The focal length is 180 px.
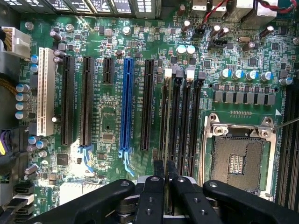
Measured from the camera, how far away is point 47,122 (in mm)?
177

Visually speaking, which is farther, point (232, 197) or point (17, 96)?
point (17, 96)

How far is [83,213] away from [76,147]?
125mm

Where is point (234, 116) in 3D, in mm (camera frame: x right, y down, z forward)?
(87, 3, 186)

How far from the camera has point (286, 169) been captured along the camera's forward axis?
187mm

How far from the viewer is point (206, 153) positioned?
188 mm

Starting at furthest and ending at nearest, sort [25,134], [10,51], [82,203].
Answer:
1. [25,134]
2. [10,51]
3. [82,203]

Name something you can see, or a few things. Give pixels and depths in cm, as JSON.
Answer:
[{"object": "ram", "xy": [165, 121], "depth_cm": 18.6}, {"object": "motherboard", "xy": [107, 116], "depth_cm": 18.8}, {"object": "silver CPU socket", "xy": [238, 158], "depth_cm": 18.7}]

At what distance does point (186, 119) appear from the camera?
0.184 metres

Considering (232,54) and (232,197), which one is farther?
(232,54)

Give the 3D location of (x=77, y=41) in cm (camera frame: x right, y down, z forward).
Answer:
(-7.2, -7.4, 18.5)

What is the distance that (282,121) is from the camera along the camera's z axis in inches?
7.29

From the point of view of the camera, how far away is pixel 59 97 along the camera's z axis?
0.188m

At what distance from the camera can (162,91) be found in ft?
0.607

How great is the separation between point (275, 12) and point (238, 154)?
13.2cm

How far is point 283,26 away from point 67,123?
0.769 ft

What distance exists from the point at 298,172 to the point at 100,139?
8.13 inches

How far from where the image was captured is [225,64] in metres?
0.183
